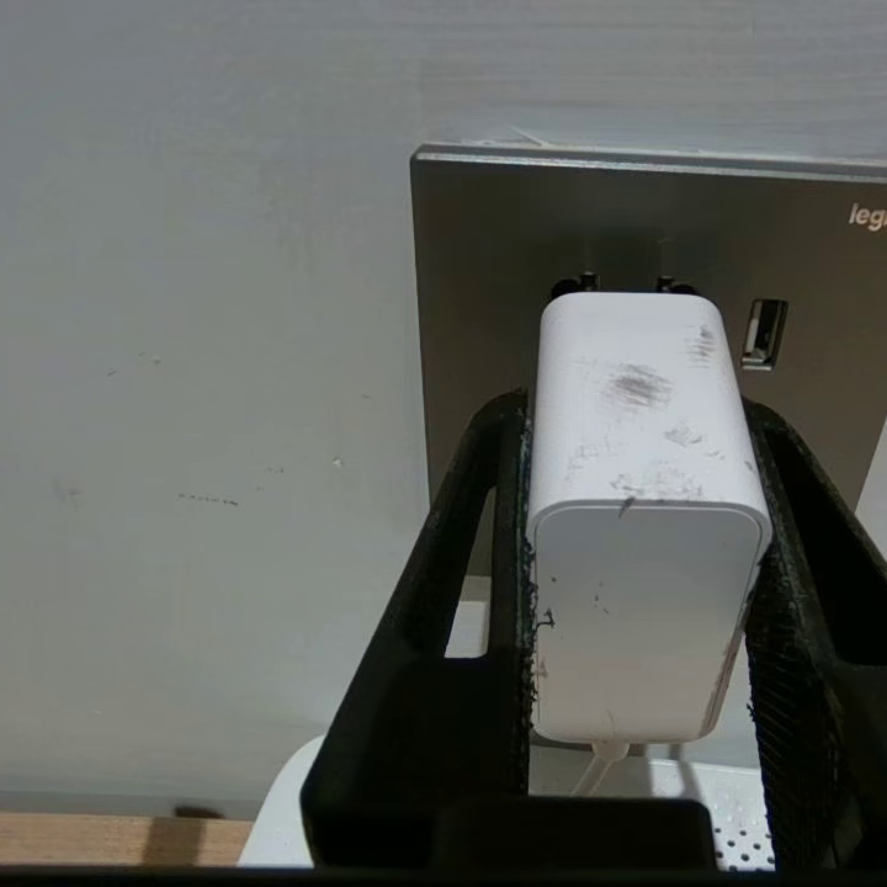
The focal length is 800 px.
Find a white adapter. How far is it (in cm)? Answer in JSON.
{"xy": [646, 493], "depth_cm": 9.4}
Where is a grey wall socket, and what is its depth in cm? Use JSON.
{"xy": [683, 234], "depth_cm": 12.6}
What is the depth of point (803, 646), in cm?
8.3
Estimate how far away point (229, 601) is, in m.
0.18
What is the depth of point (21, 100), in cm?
12.6
